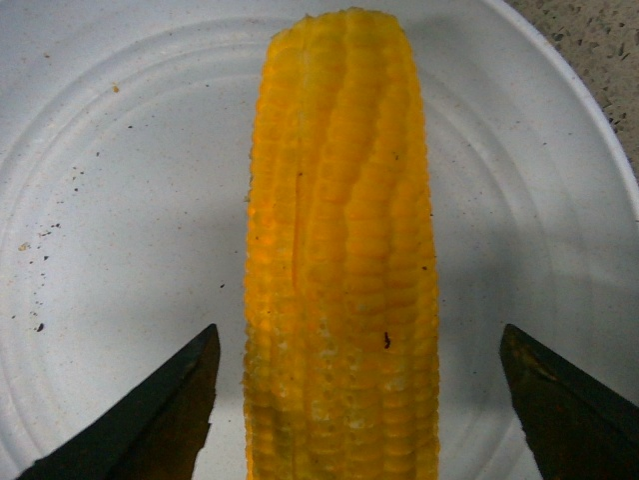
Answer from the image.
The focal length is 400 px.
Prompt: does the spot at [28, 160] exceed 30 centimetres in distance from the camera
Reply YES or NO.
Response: NO

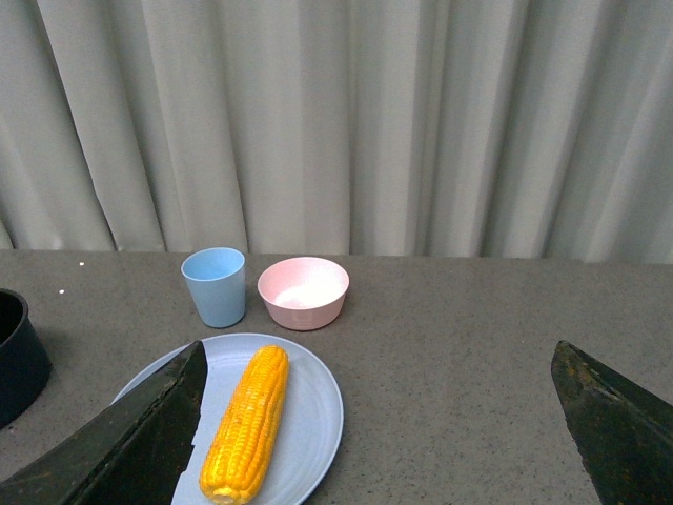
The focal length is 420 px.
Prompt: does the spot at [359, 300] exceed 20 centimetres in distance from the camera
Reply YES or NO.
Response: YES

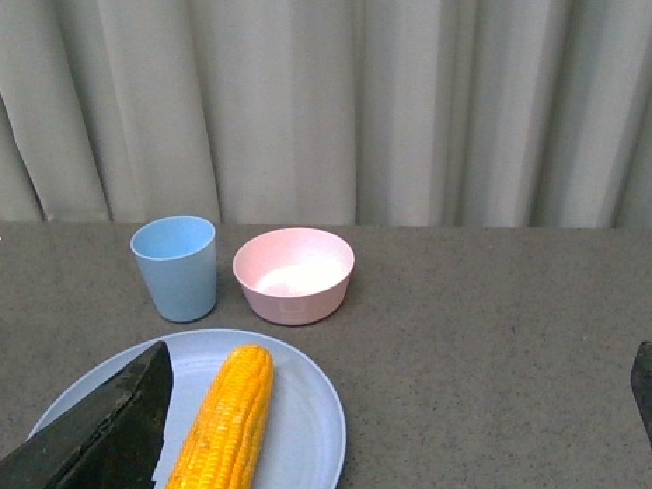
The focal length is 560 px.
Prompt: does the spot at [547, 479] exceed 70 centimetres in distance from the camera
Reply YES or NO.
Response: NO

